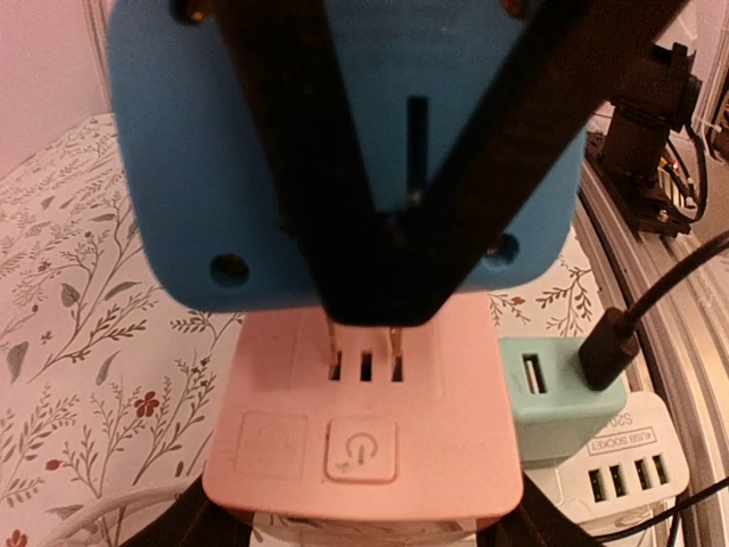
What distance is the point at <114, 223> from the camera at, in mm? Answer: 281 mm.
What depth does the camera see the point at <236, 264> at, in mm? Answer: 55 mm.
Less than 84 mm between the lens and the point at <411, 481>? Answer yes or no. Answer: Yes.
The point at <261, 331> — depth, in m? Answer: 0.082 m.
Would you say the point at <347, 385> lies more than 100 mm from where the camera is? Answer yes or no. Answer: No.
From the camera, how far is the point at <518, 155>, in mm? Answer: 40 mm.
